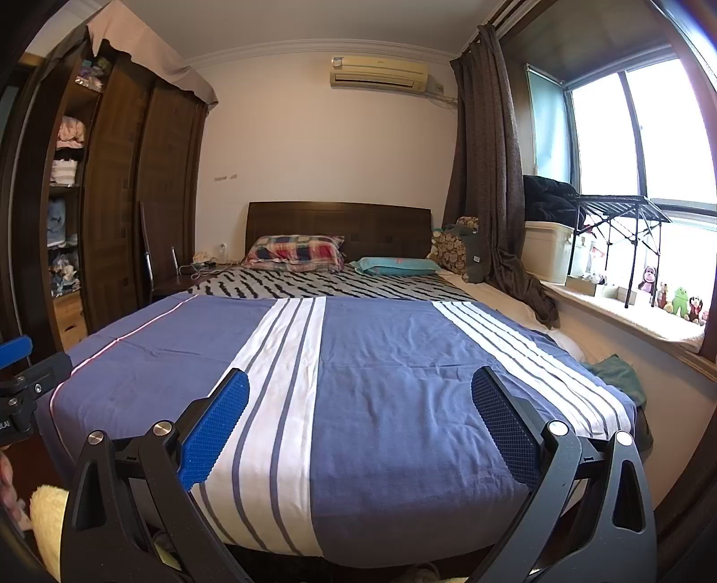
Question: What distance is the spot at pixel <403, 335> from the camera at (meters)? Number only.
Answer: 0.78

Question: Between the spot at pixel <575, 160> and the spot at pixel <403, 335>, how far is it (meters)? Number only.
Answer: 1.99

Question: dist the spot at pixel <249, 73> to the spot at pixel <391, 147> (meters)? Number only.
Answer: 1.50

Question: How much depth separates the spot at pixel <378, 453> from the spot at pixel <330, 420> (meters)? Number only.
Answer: 0.06

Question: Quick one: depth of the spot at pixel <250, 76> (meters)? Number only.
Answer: 1.74

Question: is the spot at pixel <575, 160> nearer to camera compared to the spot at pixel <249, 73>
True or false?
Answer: True.

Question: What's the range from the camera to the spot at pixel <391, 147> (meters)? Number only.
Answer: 1.98

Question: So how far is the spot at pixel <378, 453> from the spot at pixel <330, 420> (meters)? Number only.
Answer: 0.10

